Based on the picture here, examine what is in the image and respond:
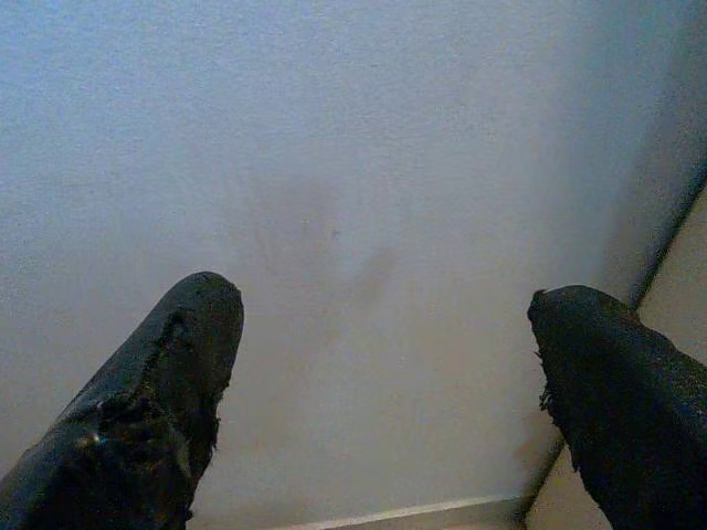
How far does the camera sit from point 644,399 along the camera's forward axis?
6.5 cm

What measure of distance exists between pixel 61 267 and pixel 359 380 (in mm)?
258

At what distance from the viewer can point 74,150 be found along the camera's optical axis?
242 millimetres

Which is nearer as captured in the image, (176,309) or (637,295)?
(176,309)

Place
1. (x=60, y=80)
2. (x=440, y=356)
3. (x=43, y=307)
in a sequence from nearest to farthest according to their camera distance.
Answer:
(x=60, y=80) < (x=43, y=307) < (x=440, y=356)

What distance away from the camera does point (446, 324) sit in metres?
0.38

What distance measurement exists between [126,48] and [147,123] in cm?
3.8

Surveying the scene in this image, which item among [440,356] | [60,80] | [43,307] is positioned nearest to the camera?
[60,80]

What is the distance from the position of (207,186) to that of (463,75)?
0.528 feet

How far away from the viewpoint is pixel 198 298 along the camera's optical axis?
0.275ft

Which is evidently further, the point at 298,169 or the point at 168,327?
the point at 298,169

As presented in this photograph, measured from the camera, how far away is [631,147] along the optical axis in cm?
28.7

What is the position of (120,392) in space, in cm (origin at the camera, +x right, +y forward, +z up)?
(-3.2, 6.1, -1.8)

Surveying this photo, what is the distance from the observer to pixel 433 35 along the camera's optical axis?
0.23m

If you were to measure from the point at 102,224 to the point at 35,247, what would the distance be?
4.6cm

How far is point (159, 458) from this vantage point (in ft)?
0.21

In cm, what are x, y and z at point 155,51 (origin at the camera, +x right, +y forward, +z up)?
(-9.7, 21.7, 10.2)

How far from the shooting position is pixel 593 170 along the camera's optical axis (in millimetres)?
295

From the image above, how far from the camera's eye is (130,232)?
280 millimetres

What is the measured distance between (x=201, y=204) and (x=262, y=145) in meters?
0.06

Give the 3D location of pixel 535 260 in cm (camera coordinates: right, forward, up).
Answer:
(13.9, 34.3, 0.0)

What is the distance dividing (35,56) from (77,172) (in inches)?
2.41
